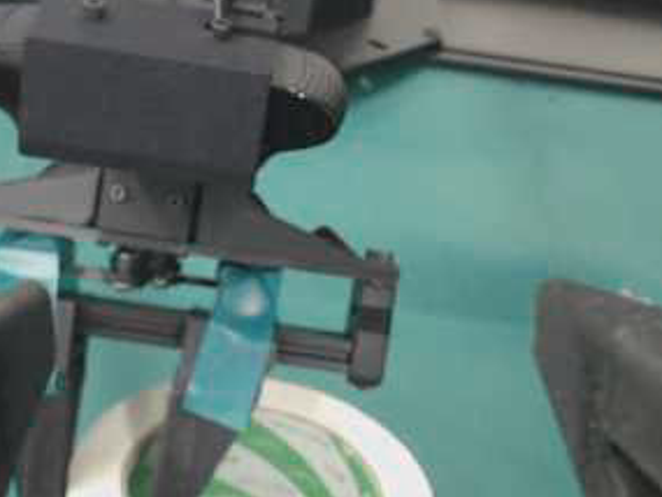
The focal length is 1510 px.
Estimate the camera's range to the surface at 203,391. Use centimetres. Roughly 41.0 centimetres
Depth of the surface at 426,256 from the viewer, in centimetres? Roughly 69.5 centimetres
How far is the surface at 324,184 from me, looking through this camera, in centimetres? Roughly 73.5 centimetres
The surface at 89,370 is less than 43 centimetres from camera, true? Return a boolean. False
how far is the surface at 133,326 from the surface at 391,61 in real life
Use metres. Roughly 0.467 metres
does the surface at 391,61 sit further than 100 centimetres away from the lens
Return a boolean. False
